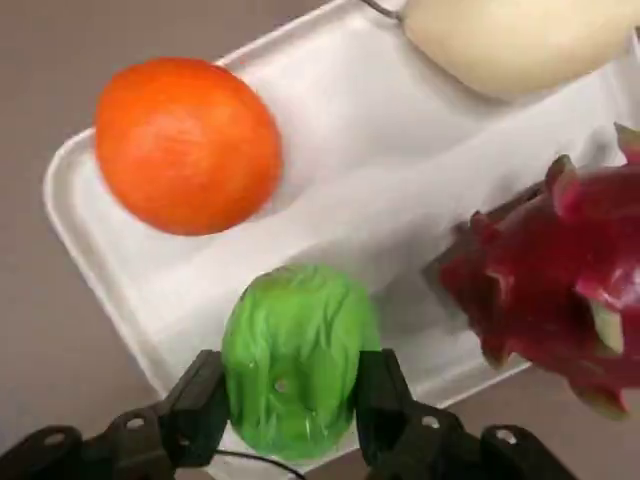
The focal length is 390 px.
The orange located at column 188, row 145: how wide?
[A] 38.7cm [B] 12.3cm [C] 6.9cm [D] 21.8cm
[C]
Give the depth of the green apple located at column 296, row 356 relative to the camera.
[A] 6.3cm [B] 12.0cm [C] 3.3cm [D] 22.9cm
[B]
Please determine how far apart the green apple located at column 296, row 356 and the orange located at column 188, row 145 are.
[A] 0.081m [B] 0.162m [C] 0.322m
[A]
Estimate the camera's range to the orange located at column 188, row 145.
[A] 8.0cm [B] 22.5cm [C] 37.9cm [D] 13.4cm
[D]
